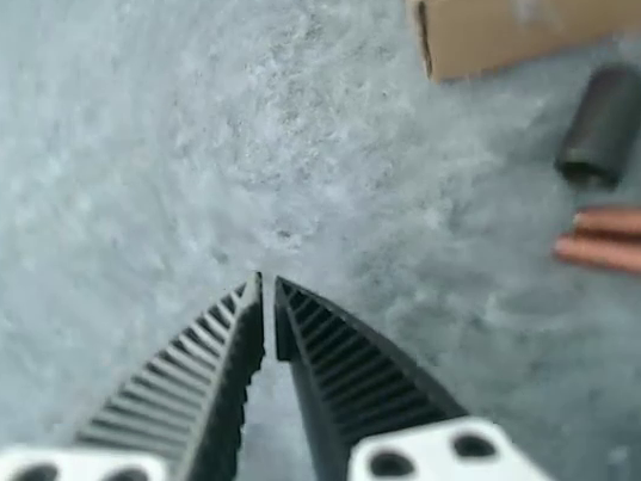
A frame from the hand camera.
**Question:** Planning a pinch grasp on the sleeve: how wide is it in centimeters?
**Answer:** 1.7

**Question:** How far back from the lens is the bolts in centimeters?
**Answer:** 13.7

